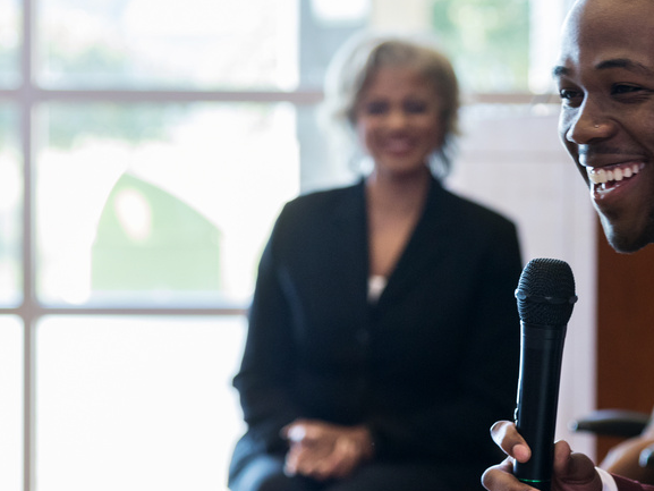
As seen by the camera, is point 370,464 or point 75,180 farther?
point 75,180

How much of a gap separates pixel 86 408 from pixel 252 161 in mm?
1281

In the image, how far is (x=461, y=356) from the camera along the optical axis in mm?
2945

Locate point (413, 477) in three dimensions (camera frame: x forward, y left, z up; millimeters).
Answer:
(2751, -190, -513)

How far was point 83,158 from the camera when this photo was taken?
550 centimetres

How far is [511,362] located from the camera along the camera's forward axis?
2.89m

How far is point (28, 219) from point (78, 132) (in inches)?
16.6

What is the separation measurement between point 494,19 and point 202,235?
1577 millimetres

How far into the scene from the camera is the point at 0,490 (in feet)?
18.3

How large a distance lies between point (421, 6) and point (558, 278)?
4.21 m

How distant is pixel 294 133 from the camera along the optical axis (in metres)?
5.45

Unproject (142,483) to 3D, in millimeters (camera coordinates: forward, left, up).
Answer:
(5556, 793, -1034)

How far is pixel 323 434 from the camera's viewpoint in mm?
2825

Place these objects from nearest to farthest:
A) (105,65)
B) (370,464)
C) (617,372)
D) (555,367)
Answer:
1. (555,367)
2. (370,464)
3. (617,372)
4. (105,65)

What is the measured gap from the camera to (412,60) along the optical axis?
321 cm

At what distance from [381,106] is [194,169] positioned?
242 centimetres

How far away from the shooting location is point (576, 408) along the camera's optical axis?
3.67 m

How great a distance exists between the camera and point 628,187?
1.35 m

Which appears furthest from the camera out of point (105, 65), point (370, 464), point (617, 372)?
point (105, 65)

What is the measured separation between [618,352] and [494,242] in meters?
0.65

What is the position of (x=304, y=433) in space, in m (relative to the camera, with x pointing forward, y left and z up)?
(2.82, 0.05, -0.42)

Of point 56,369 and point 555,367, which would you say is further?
point 56,369

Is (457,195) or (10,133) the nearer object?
(457,195)
